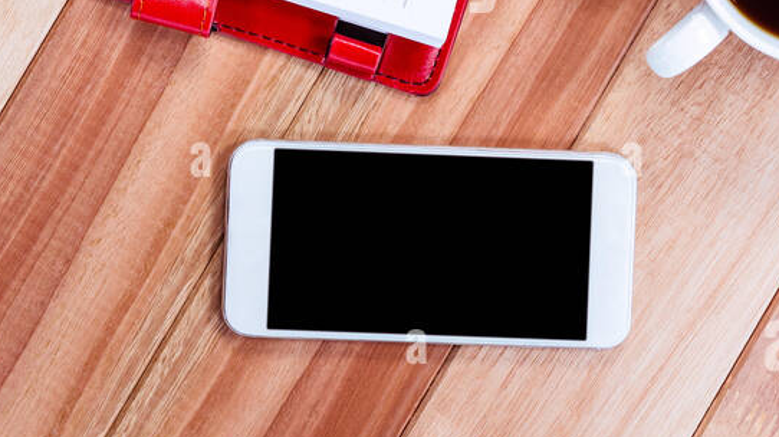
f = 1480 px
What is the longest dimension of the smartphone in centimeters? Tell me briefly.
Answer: Roughly 13.9 centimetres at its longest.
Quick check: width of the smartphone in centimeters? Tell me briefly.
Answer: 6.5 centimetres, roughly.
